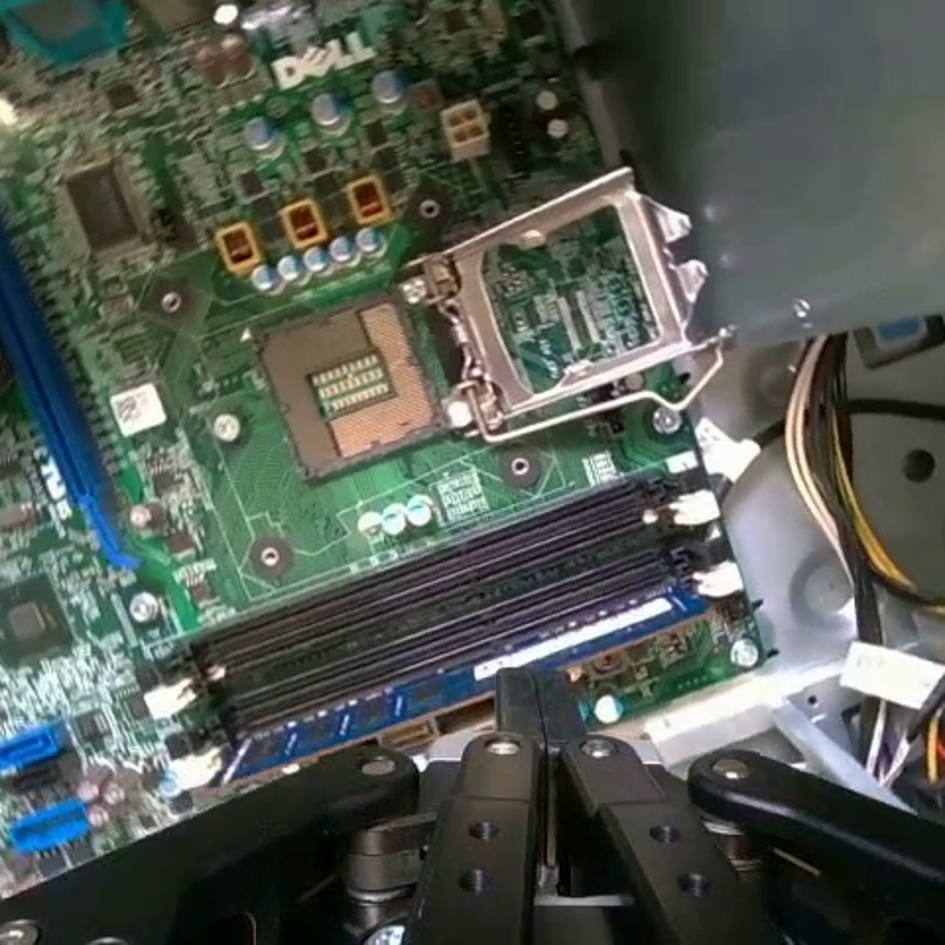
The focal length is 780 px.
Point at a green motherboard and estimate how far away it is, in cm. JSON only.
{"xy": [140, 296], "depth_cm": 21.1}
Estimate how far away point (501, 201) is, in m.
0.21
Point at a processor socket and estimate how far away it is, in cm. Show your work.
Pixel: (363, 384)
Edges: (323, 315), (377, 456)
Apparent size = √((377 − 323)² + (456 − 315)²) = 151 px
Actual size ≈ 4.1 cm
Distance = focal length × actual size ÷ apparent size = 780 × 4.1 ÷ 151 = 21.2 cm
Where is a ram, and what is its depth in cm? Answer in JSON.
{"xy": [453, 688], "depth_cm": 20.3}
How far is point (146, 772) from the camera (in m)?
0.22
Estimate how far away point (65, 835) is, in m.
0.22
